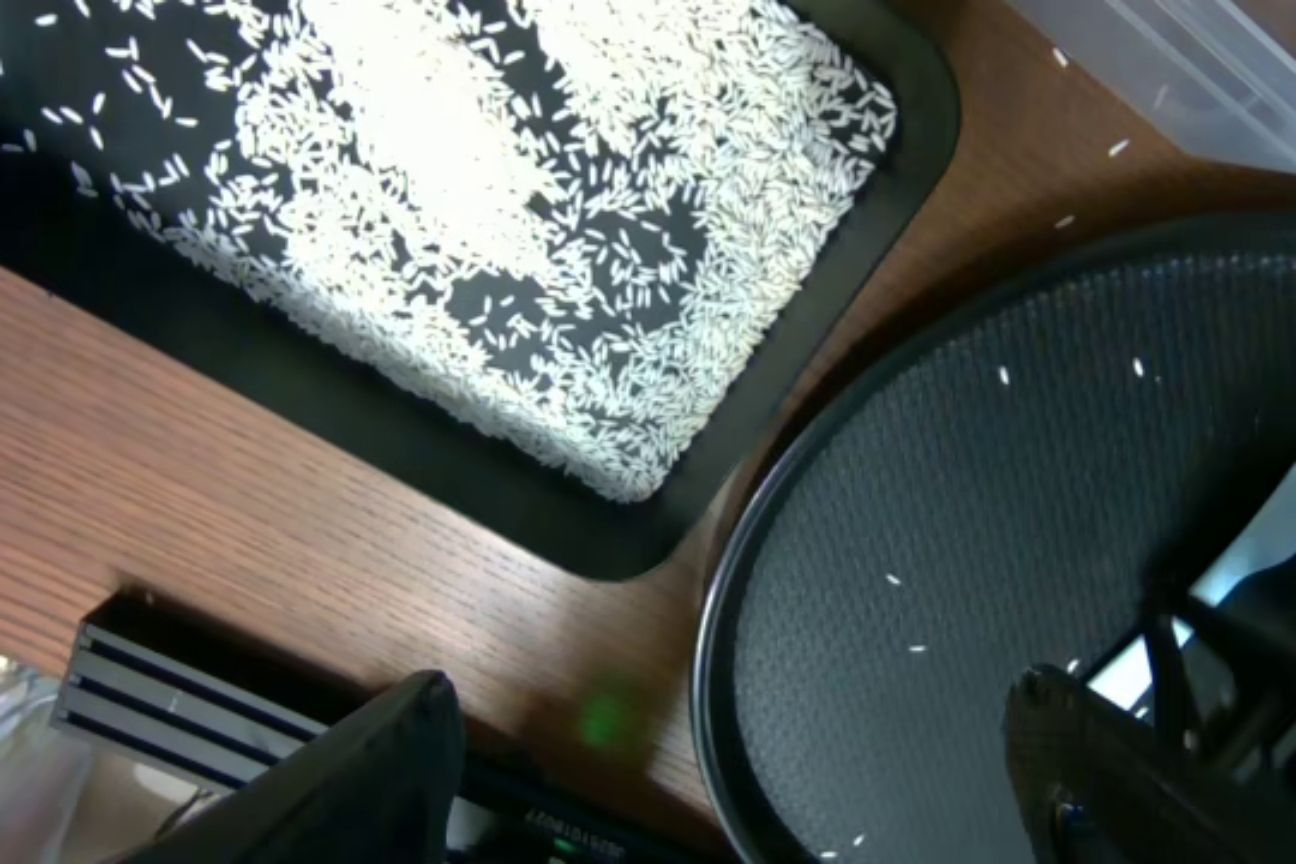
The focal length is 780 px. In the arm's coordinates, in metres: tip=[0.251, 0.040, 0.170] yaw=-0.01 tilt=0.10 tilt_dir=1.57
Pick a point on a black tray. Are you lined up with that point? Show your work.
Black tray: at (54, 236)
Spot straight below the gripper: (733, 347)
Error right in the picture: about -0.212 m
Error up in the picture: about 0.035 m
Picture right, in the arm's axes = (cos(yaw), sin(yaw)) = (cos(-0.01), sin(-0.01)) = (1.000, -0.010)
Picture up, in the arm's axes = (-sin(yaw), cos(yaw)) = (0.010, 1.000)
Move = error right * picture right + error up * picture up = -0.212 * (1.000, -0.010) + 0.035 * (0.010, 1.000) = (-0.212, 0.037) m
New position = tip + move = (0.251, 0.040) + (-0.212, 0.037) = (0.039, 0.077) m
Distance to move = sqrt((-0.212)^2 + 0.037^2) = 0.215 m
Lined up (within 0.02 m)? 0.215 >= 0.02, so no
